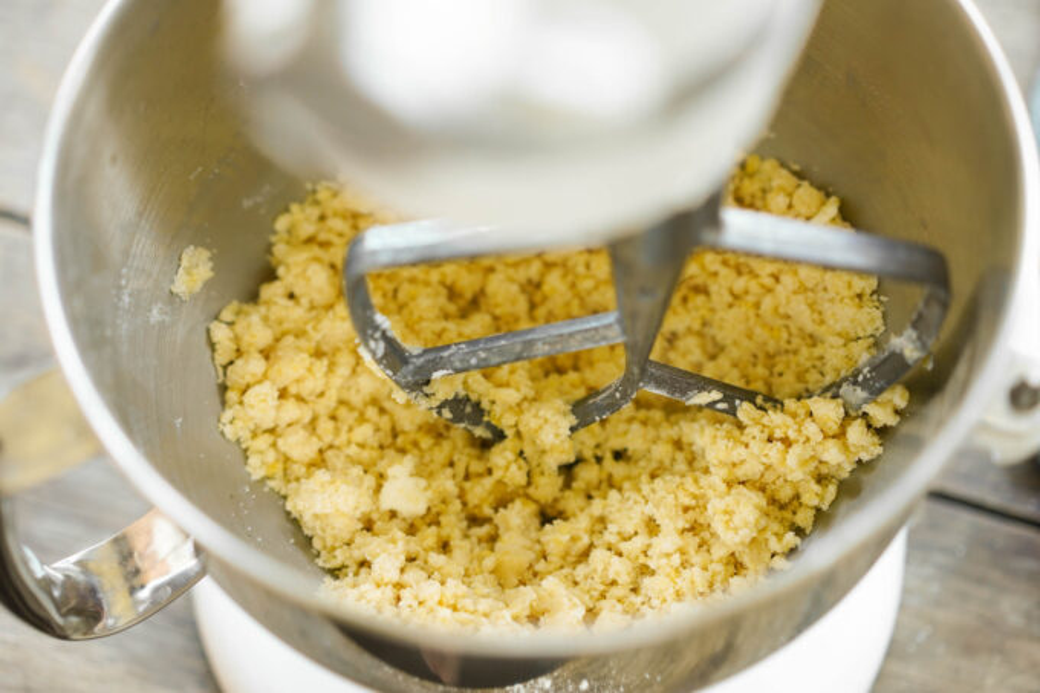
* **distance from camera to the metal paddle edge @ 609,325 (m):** 0.369
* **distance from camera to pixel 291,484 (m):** 0.396
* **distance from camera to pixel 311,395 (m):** 0.403
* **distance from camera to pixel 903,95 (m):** 0.381
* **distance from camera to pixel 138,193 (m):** 0.371
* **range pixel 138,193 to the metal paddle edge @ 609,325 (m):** 0.113
